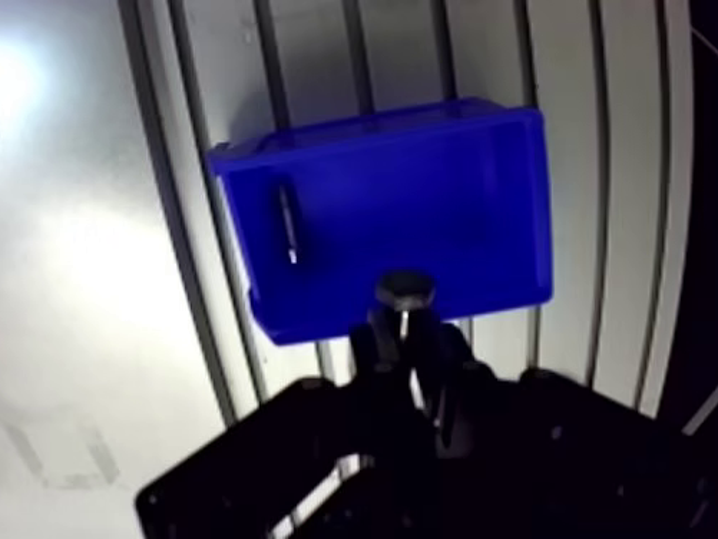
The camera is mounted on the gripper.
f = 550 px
### Depth reading at the point at (169, 327)? In millimetres, please.
About 351 millimetres

### Estimate the real-world distance between the point at (576, 162) and the point at (169, 327). In millimetres, please.
About 287 millimetres

### Depth estimate for the point at (637, 155), please. In millimetres, please.
About 326 millimetres

### How far off is the point at (55, 280) from whoever took this picture? In millimetres, please.
About 333 millimetres

### From this vantage point, how far off is the point at (419, 181)? In millimetres, please.
About 327 millimetres

### How far away from the viewer does the point at (638, 227) sit? In millimetres, please.
About 347 millimetres

### Give me the depth of the point at (432, 247). In millimetres, please.
About 342 millimetres

### Distance of the point at (55, 280) relative to the point at (419, 181)? In millimetres, please.
About 249 millimetres

